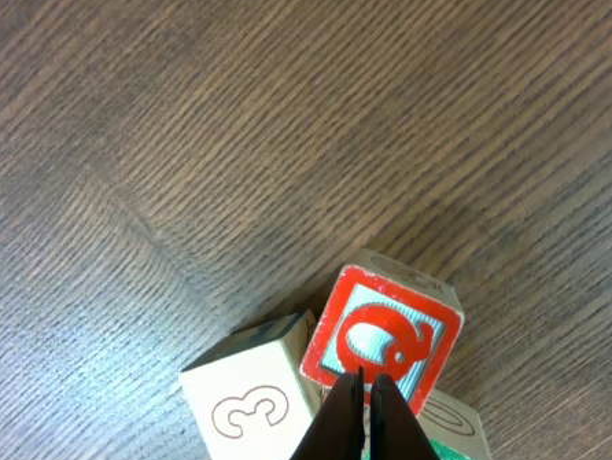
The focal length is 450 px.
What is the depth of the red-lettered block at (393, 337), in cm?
9.9
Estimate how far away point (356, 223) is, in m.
0.130
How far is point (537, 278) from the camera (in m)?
0.126
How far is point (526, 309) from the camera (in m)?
0.128
